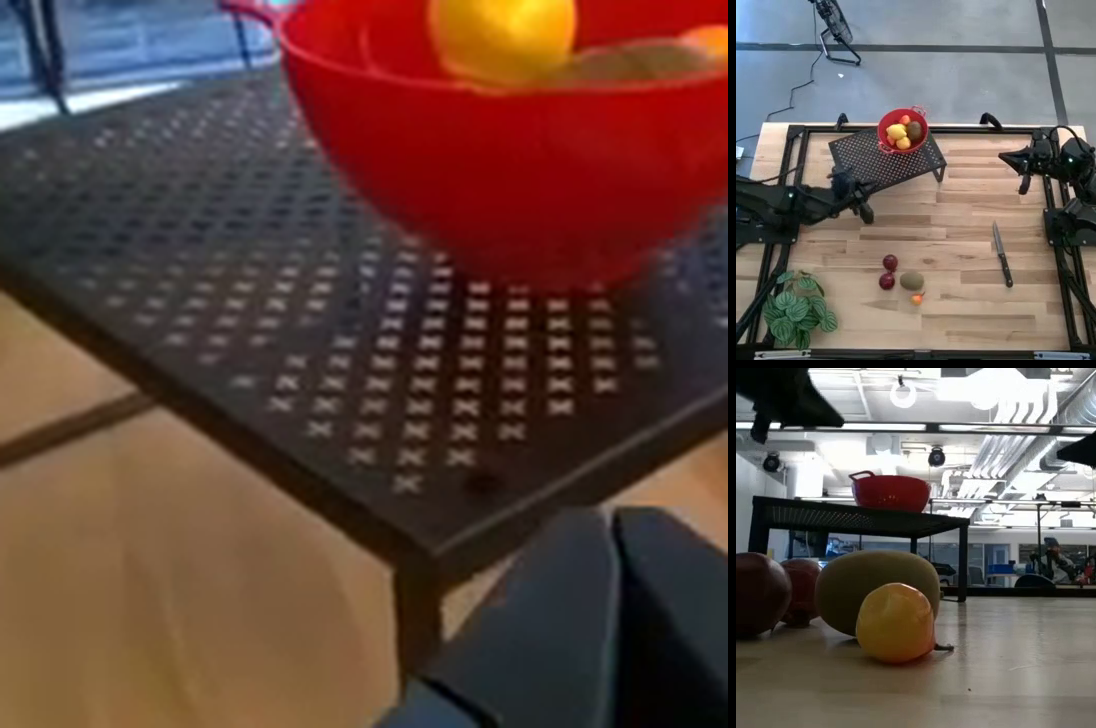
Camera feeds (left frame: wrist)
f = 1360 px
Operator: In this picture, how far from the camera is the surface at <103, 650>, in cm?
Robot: Roughly 47.1 centimeters.
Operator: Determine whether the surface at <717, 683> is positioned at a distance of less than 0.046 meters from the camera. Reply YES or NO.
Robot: NO.
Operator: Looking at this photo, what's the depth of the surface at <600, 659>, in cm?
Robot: Roughly 7.6 centimeters.
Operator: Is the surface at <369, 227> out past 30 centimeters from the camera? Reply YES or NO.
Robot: YES.
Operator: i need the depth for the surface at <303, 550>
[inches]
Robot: Roughly 20.2 inches.
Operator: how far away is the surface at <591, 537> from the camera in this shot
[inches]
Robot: Roughly 3.8 inches.
